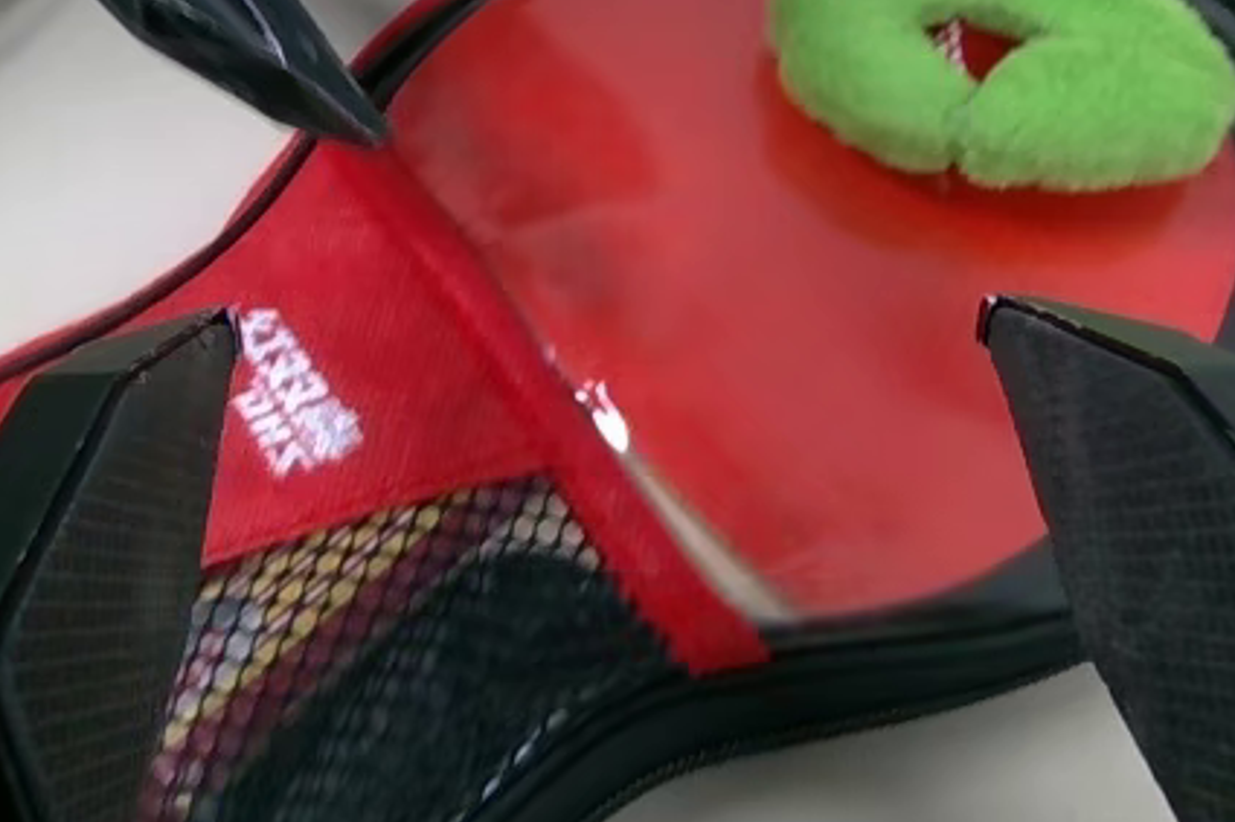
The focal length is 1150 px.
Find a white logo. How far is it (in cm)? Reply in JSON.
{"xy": [300, 393], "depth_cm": 19.1}
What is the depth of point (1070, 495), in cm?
9.1
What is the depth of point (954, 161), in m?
0.19
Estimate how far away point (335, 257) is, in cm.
20.4
